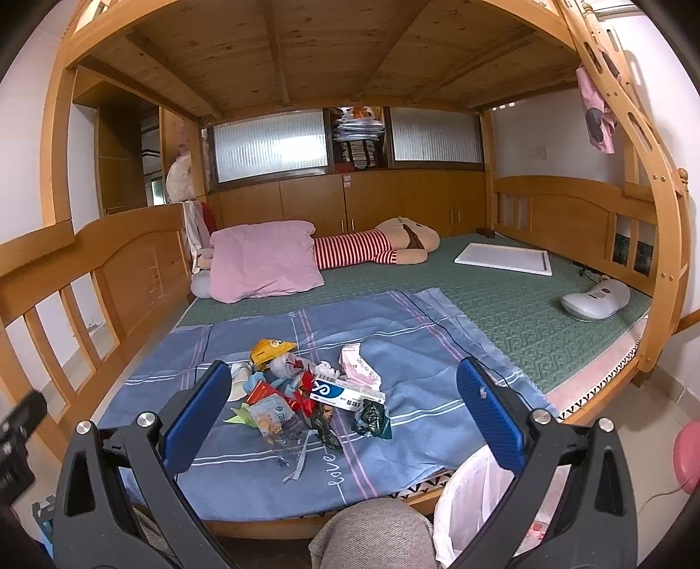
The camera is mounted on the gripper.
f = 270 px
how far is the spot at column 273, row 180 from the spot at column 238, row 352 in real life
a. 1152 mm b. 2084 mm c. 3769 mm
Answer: a.
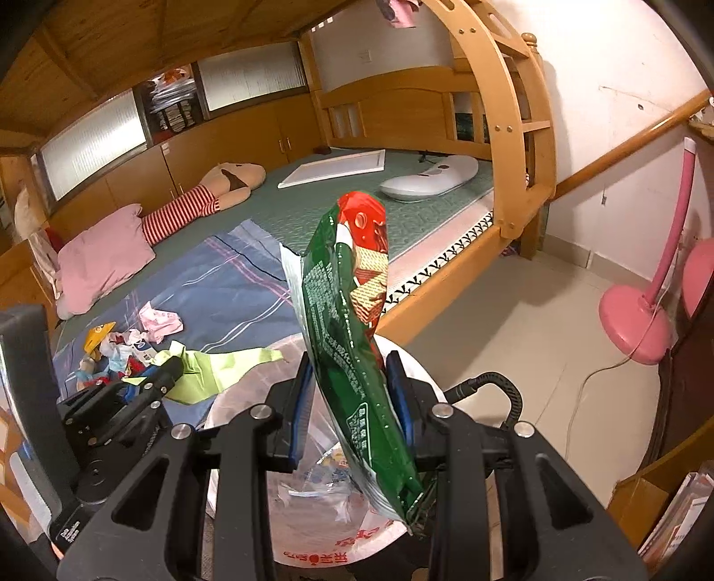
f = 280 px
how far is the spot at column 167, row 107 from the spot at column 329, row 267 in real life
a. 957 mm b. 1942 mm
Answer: b.
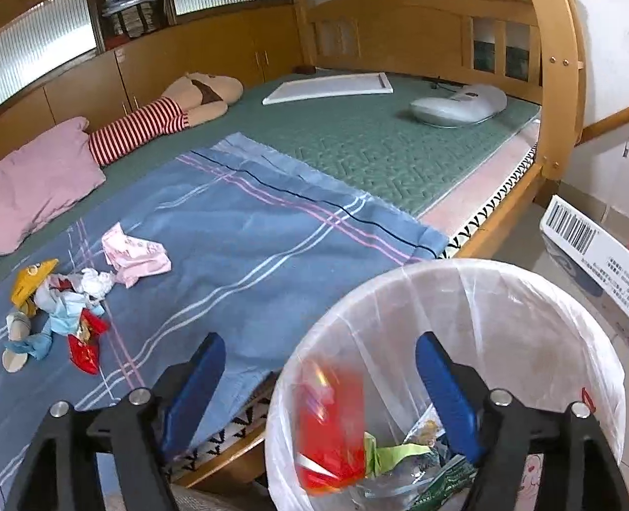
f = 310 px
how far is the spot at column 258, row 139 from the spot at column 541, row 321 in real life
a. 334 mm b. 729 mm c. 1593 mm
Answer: b.
